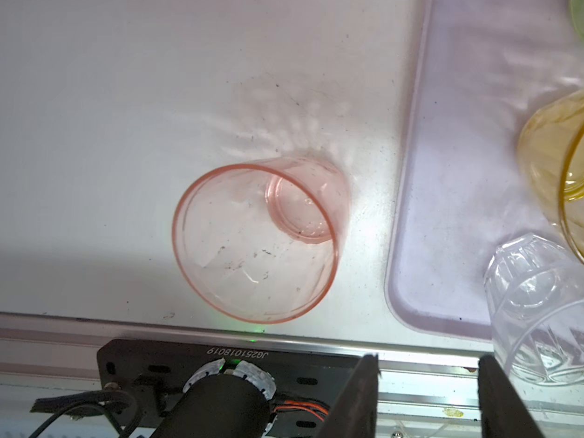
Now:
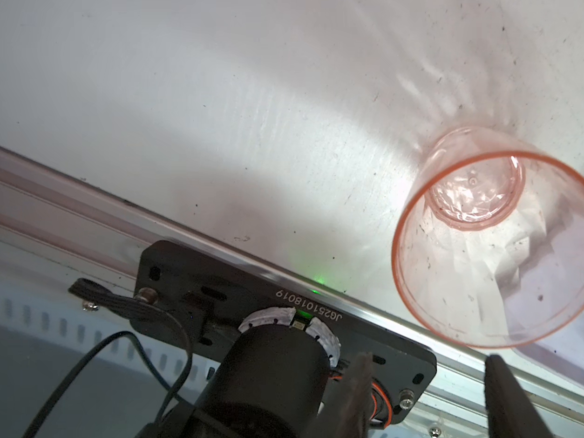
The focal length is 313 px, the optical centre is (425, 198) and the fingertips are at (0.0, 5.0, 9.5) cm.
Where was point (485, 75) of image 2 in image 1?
[281, 121]
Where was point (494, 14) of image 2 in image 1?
[266, 79]
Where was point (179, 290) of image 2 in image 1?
[132, 375]
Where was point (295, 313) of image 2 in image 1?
[224, 363]
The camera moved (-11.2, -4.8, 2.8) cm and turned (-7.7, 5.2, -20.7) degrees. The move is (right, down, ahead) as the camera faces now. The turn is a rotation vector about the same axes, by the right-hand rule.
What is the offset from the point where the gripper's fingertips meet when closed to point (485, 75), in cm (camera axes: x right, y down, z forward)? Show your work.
Match in image 1: (281, 121)
Lens distortion: small
With the camera's turn undone = (281, 121) rotated by (7.7, -5.2, 20.7) degrees = (285, 14)
Parallax in x = 285 - 485 = -200 px
Pixels from centre = 285 - 425 = -140 px
Depth = (focal length * move right - pixels from centre * move ahead) / parallax = (313 * (-11.2) - (-140) * 2.8) / (-200) = (-3505.6 - (-392)) / (-200) = -3113.6 / (-200) = 15.6 cm
Right of the camera: about 3.0 cm
Down from the camera: about -5.8 cm
From the fingertips = (right, down, depth) - fingertips = (3.0, -5.8, 15.6) - (0.0, 5.0, 9.5) = (3.0, -10.8, 6.1) cm
If I closed now, would that point be between the fingertips? no
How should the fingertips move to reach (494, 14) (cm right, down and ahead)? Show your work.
Match in image 1: (266, 79)
Lens distortion: small
With the camera's turn undone = (266, 79) rotated by (7.7, -5.2, 20.7) degrees = (283, -40)
Parallax in x = 283 - 494 = -211 px
Pixels from centre = 283 - 425 = -142 px
Depth = (focal length * move right - pixels from centre * move ahead) / parallax = (313 * (-11.2) - (-142) * 2.8) / (-211) = (-3505.6 - (-397.6)) / (-211) = -3108 / (-211) = 14.7 cm
Right of the camera: about 3.3 cm
Down from the camera: about -8.1 cm
From the fingertips = (right, down, depth) - fingertips = (3.3, -8.1, 14.7) - (0.0, 5.0, 9.5) = (3.3, -13.1, 5.2) cm
If I closed now, would that point be between the fingertips? no
